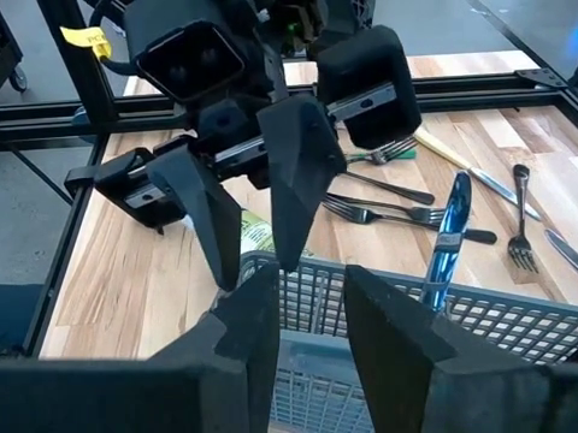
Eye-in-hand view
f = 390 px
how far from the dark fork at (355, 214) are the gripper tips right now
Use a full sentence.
From the end effector fingertips to the dark fork at (355, 214) it is 38.3 centimetres.
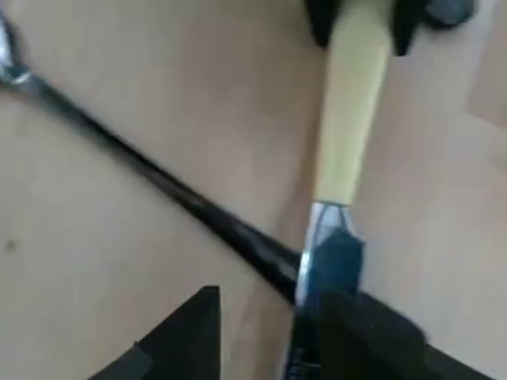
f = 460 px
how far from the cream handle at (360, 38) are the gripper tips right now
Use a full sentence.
From the end effector fingertips to the cream handle it is 7.7 centimetres.
